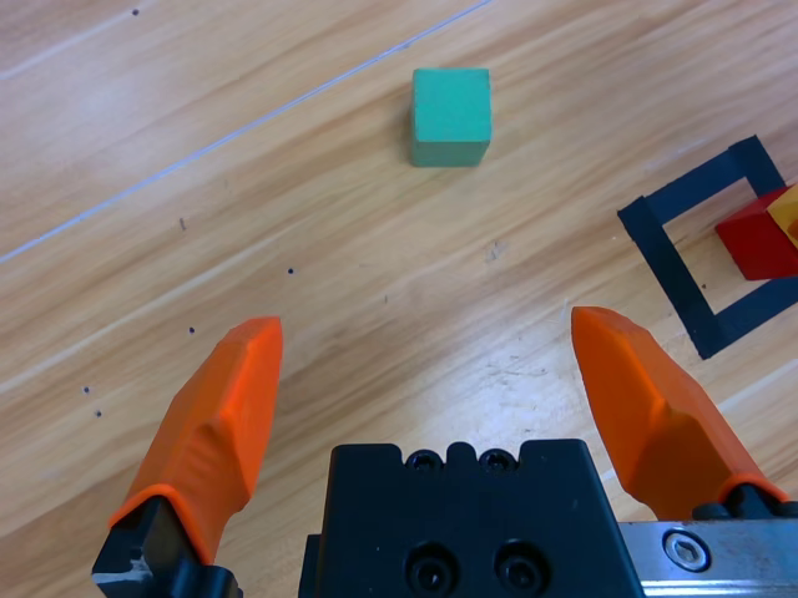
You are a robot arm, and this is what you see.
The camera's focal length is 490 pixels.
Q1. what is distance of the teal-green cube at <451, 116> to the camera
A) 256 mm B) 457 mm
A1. A

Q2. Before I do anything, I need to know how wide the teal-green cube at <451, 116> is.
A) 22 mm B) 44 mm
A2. B

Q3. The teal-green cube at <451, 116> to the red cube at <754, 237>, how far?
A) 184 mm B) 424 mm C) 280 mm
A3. A

